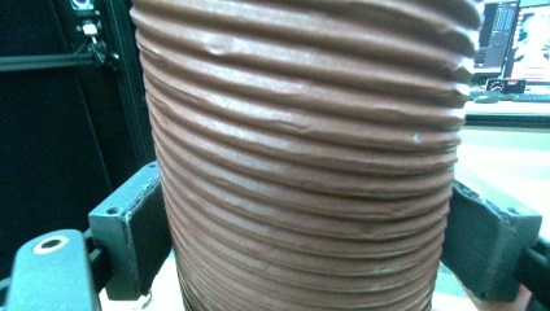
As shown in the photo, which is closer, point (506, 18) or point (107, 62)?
point (107, 62)

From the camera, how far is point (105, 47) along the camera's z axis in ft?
3.574

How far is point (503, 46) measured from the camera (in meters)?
1.403

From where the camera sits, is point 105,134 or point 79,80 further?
point 105,134

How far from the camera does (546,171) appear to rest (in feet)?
3.878

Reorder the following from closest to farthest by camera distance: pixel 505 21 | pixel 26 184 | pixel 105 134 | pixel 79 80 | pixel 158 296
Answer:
1. pixel 158 296
2. pixel 26 184
3. pixel 79 80
4. pixel 105 134
5. pixel 505 21

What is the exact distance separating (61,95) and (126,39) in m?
0.318

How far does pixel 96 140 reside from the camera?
1182 millimetres

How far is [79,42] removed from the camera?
3.457 ft

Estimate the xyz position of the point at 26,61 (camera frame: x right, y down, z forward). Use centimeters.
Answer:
(-79.0, -29.9, 89.4)

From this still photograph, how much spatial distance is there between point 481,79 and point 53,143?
1986 millimetres

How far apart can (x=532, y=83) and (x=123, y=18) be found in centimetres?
190.0

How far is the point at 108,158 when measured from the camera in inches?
49.08

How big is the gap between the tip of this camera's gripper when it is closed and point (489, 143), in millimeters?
1466

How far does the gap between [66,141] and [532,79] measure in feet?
7.000

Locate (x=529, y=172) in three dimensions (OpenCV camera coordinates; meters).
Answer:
(1.100, 0.077, 1.205)

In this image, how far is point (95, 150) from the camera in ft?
3.899

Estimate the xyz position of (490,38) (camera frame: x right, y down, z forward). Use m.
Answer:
(1.093, -0.591, 1.412)

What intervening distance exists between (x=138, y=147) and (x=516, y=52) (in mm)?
1914

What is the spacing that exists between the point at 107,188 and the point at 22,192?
0.332 m

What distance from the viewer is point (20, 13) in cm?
88.6

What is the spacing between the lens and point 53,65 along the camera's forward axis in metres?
0.966

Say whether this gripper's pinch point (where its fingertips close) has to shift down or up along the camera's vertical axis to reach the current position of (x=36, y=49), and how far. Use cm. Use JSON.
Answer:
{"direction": "up", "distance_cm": 35.6}

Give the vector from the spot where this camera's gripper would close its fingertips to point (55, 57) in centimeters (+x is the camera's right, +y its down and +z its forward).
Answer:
(-76.8, -34.5, 85.7)

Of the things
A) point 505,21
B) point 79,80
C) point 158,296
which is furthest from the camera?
point 505,21

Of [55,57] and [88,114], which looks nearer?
[55,57]

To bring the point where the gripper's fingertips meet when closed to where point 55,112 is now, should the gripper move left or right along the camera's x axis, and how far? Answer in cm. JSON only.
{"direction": "left", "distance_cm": 80.2}
